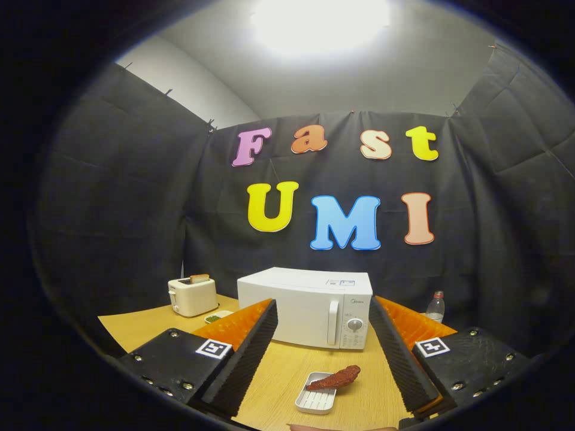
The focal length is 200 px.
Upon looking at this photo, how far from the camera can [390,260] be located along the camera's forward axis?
2.669 feet

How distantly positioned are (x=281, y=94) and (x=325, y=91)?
2.008ft

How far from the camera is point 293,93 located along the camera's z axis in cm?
219.4

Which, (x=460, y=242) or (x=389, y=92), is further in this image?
(x=389, y=92)

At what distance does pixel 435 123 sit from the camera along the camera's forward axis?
853 millimetres

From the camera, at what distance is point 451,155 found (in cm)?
75.9

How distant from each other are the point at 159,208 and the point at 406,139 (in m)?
1.568

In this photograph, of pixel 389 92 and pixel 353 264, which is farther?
pixel 389 92

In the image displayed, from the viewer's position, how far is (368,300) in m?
0.421

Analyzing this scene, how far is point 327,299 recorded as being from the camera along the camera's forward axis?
45.6 cm

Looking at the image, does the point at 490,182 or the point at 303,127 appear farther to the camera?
the point at 303,127

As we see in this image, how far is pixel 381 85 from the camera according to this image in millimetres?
1668

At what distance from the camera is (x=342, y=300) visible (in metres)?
0.443

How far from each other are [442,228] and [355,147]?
0.694 m

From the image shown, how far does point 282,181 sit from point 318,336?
2.964ft

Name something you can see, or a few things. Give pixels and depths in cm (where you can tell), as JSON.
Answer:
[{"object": "round dial", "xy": [355, 325], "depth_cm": 41.8}, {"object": "clear plastic bottle", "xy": [435, 307]}, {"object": "white box-shaped microwave", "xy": [306, 305], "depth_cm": 47.4}, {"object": "small white ribbed rectangular tray", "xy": [316, 397]}, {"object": "white toaster", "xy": [193, 296], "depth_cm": 67.2}]

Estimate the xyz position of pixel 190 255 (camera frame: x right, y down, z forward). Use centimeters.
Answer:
(-66.1, 28.7, 117.3)

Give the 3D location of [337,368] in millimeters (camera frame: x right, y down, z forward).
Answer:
(100, 454, 344)
